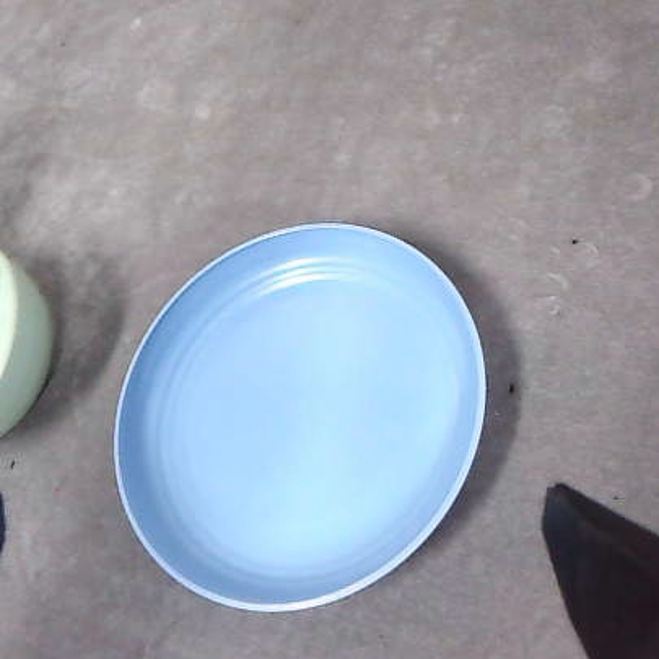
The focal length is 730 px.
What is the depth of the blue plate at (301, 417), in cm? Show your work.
Real size ≈ 19.6 cm
Edge pixels: (300, 226), (300, 609)
Apparent size = 609 - 226 = 383 px
Distance = focal length × real size / apparent size = 730 × 19.6 / 383 = 37.4 cm
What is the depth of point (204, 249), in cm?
46.1
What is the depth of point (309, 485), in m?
0.358
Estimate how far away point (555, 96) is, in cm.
39.7
